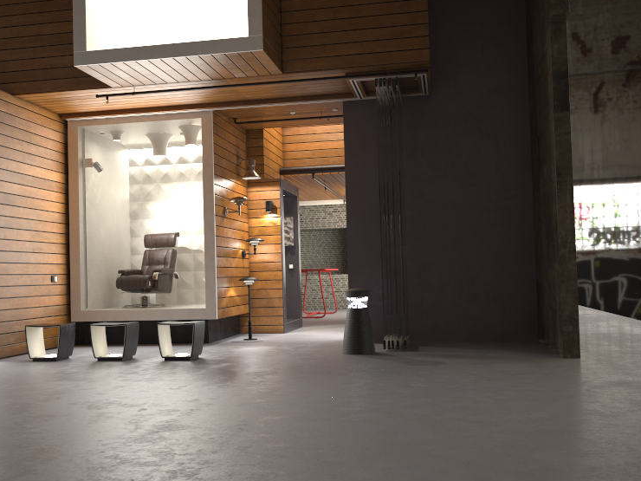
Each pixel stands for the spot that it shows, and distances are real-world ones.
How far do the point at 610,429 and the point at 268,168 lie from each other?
8385 millimetres

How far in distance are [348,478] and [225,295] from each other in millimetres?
7160

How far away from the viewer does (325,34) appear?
8.37 m

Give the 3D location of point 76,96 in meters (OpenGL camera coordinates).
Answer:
(-2.92, 1.72, -9.12)

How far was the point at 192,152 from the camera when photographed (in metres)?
11.6

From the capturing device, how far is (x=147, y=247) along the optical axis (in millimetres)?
11314

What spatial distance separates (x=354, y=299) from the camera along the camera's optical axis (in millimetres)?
8163

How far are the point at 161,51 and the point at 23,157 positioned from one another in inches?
103

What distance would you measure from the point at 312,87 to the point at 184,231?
11.8ft

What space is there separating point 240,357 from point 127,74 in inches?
129

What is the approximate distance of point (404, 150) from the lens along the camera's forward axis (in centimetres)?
959

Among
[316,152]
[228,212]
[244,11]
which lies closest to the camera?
[244,11]

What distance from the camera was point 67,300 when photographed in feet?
33.0

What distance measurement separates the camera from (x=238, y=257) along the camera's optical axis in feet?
35.7

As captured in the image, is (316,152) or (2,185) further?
(316,152)

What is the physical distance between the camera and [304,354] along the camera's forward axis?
8.27 meters

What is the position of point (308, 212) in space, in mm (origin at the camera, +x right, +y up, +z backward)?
(-297, 698, -19344)

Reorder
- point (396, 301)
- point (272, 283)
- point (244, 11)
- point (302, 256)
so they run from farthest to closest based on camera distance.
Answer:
1. point (302, 256)
2. point (272, 283)
3. point (244, 11)
4. point (396, 301)

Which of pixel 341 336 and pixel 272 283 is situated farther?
pixel 272 283

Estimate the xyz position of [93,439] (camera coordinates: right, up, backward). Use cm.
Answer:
(-121, -106, -404)

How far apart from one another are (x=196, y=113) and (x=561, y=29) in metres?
4.65

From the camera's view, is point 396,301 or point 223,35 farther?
point 223,35

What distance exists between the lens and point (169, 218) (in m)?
11.7
